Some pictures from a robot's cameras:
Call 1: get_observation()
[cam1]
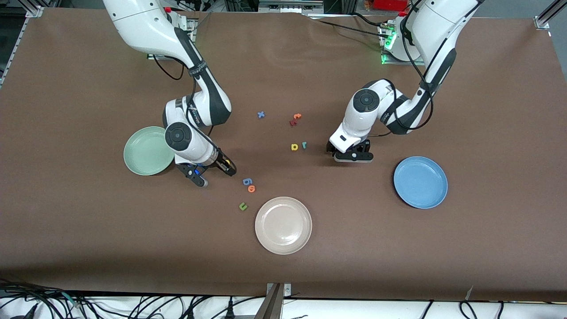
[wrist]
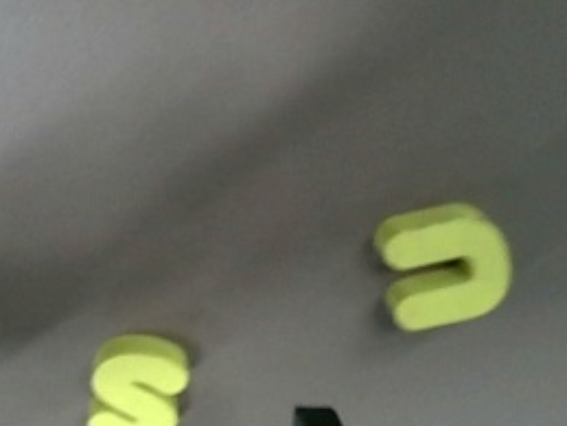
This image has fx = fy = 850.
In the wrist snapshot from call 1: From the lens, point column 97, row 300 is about 183 mm away.
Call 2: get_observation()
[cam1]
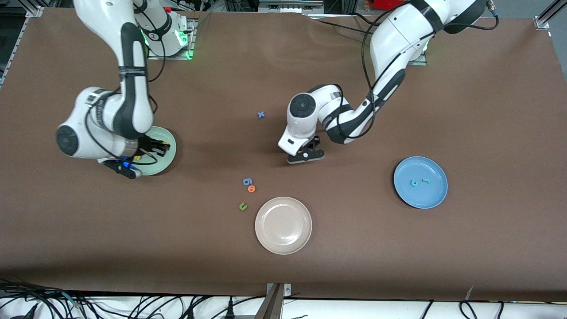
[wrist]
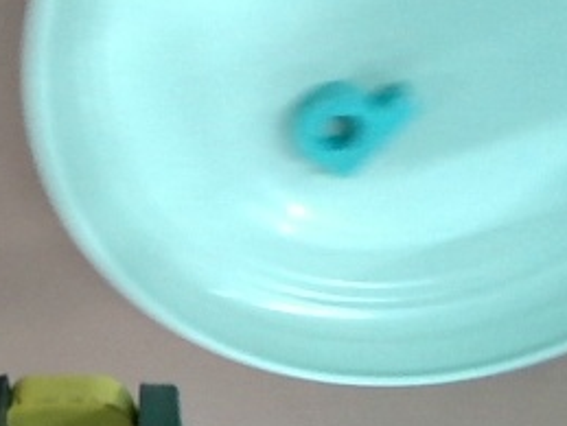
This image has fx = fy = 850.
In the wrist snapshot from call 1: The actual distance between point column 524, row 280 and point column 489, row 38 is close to 54 mm.
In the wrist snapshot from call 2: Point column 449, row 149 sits 253 mm from the camera.
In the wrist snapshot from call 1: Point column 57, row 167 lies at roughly 171 mm from the camera.
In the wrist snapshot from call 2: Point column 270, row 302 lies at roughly 270 mm from the camera.
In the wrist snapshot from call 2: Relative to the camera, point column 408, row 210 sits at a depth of 264 mm.
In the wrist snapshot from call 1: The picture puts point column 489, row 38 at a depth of 174 mm.
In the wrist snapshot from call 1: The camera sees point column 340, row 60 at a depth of 171 mm.
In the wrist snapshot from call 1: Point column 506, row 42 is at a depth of 175 mm.
